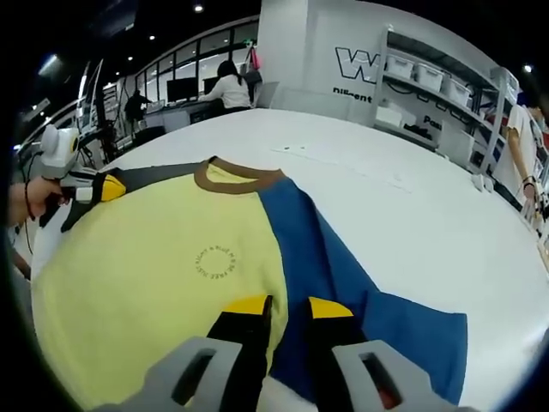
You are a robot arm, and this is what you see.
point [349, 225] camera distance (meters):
0.187
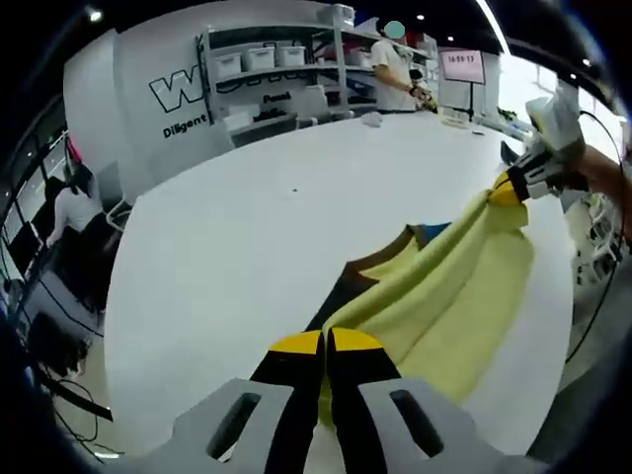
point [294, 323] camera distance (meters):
0.212
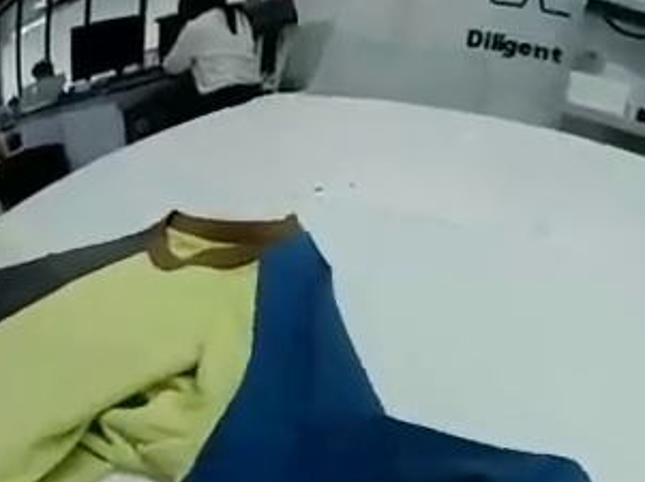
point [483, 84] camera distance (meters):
1.024
